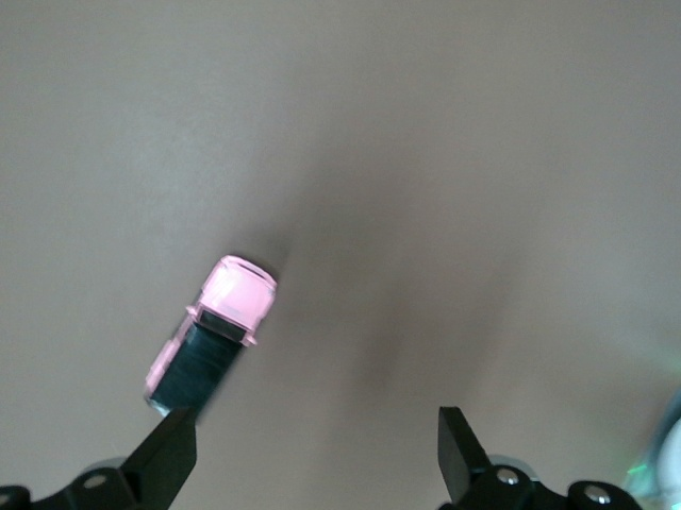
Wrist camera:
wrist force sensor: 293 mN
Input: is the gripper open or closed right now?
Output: It's open, with a wide gap between the two fingers.
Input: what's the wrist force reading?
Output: The wrist force sensor reads 293 mN.
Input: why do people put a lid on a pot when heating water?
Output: The lid traps heat and steam, so the water boils sooner.
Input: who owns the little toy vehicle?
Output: Can't tell who owns it from a photo.
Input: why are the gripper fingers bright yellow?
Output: They aren't yellow, the gripper fingers are black.
Input: Point [53, 385] to the jeep located at [212, 334], how far? (Unit: centimeters)
Output: 13.2 centimeters
Input: Compute the depth of point [365, 300] in camera coordinates. (Unit: centimeters)
Output: 34.7 centimeters
Input: does the camera sit more than 19 centimeters from point [612, 43]
Output: Yes
Input: Need depth of the jeep located at [212, 334] from the camera. (Unit: centimeters)
Output: 29.4 centimeters
